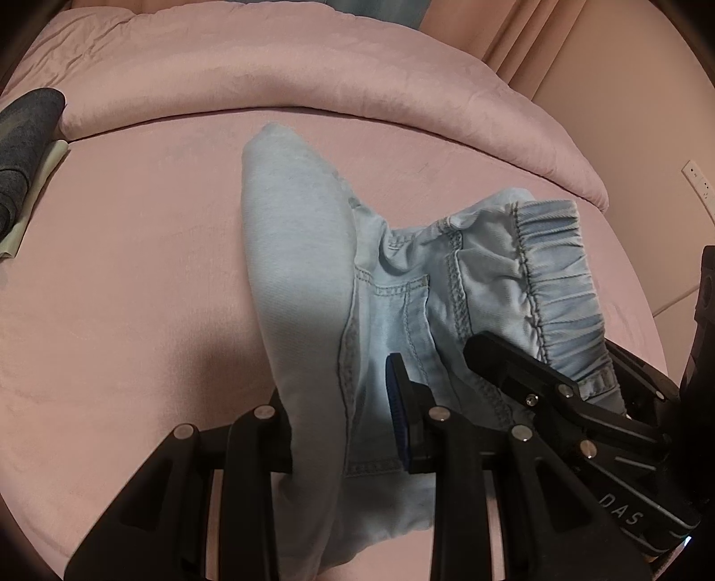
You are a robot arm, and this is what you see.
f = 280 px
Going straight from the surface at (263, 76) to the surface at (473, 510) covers 382 mm.
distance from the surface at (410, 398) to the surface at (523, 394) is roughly 63 mm
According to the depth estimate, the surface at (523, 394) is 104 mm from the camera.
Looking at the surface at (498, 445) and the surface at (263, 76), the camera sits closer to the surface at (498, 445).
